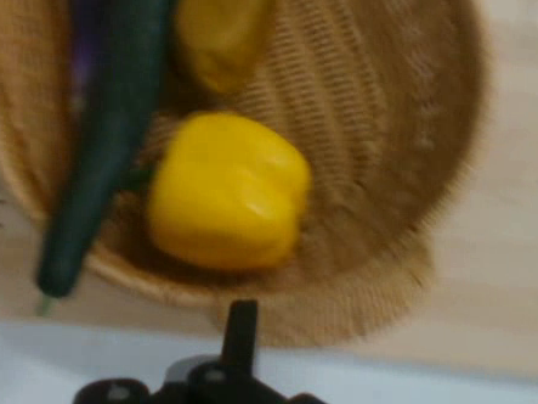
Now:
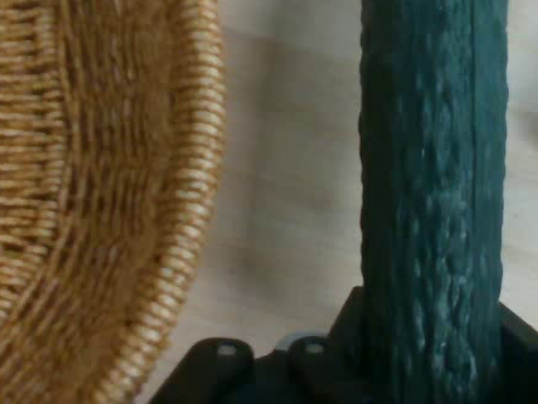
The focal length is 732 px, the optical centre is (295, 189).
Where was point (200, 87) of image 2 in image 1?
[475, 19]
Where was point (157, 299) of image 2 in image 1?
[481, 104]
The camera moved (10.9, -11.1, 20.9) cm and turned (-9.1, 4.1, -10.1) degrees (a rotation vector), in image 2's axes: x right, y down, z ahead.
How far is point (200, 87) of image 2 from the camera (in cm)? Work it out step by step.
In image 1: (475, 19)
Lens distortion: small
Without the rotation = (475, 19) rotated by (9.1, -4.1, 10.1) degrees = (466, -73)
Parallax in x = 466 - 200 = 266 px
Pixels from centre = 466 - 295 = 171 px
Depth = (focal length · move right - pixels from centre · move ahead) / parallax = (732 · 10.9 - 171 · 20.9) / 266 = (7978.8 - 3573.9) / 266 = 4404.9 / 266 = 16.6 cm
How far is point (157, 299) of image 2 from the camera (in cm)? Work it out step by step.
In image 1: (481, 104)
Lens distortion: small
Without the rotation = (481, 104) rotated by (9.1, -4.1, 10.1) degrees = (453, 16)
Parallax in x = 453 - 157 = 296 px
Pixels from centre = 453 - 295 = 158 px
Depth = (focal length · move right - pixels from centre · move ahead) / parallax = (732 · 10.9 - 158 · 20.9) / 296 = (7978.8 - 3302.2) / 296 = 4676.6 / 296 = 15.8 cm
